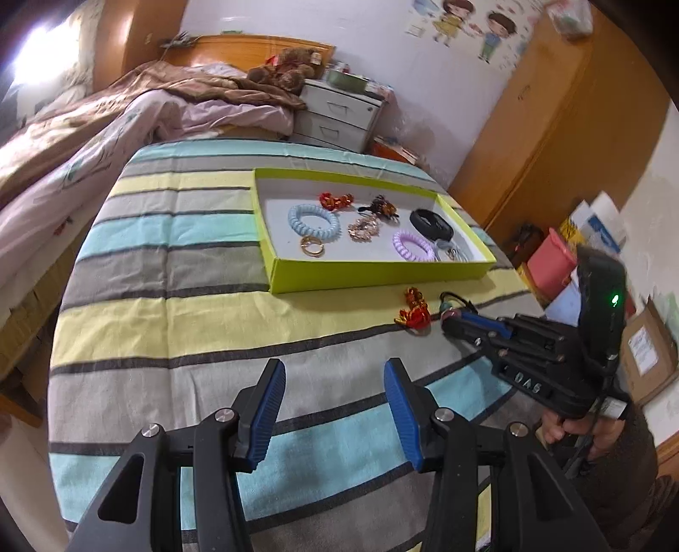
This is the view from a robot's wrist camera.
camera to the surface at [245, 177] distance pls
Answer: 29.1 centimeters.
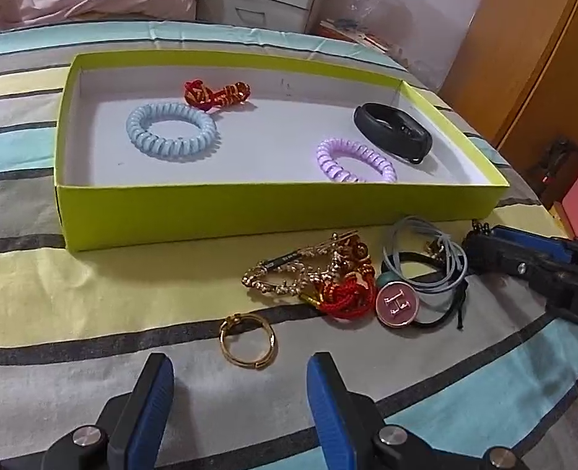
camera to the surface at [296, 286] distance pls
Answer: 15.5 centimeters.
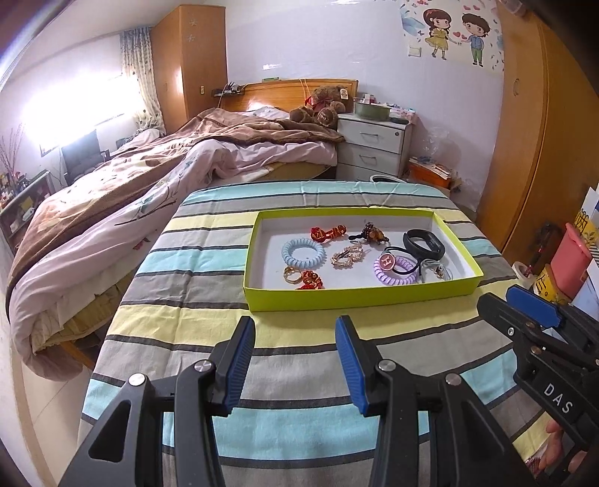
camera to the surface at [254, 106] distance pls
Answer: 178.6 centimeters.
